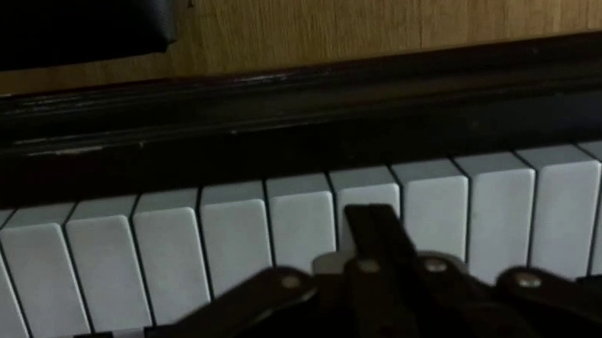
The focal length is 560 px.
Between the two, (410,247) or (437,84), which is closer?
(410,247)

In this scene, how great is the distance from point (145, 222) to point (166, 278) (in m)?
0.024

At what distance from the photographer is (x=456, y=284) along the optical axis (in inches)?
4.81

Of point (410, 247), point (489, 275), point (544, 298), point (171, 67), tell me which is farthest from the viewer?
point (171, 67)

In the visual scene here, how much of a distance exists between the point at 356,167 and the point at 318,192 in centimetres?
2.4

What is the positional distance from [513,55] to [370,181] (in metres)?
0.098

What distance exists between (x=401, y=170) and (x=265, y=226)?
0.054 m

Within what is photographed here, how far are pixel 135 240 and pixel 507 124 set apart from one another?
142 mm

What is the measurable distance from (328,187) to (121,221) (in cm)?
7.3

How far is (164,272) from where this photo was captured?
7.83 inches

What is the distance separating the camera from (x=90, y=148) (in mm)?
198

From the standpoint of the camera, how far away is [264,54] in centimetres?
92.2

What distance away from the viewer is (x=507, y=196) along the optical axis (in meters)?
0.202

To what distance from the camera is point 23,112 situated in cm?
22.7

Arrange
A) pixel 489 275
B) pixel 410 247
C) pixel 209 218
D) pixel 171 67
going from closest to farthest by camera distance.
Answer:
pixel 410 247 < pixel 209 218 < pixel 489 275 < pixel 171 67

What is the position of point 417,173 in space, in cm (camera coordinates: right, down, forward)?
(4.1, 0.2, 20.2)

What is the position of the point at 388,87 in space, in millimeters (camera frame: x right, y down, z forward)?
(34, -33, 227)

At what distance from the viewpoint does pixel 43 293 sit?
0.197 meters

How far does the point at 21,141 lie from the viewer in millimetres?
201

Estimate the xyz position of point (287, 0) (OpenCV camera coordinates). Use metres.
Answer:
(-0.022, -0.269, 0.896)

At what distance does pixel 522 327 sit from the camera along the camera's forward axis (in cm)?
10.0

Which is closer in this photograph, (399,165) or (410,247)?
(410,247)
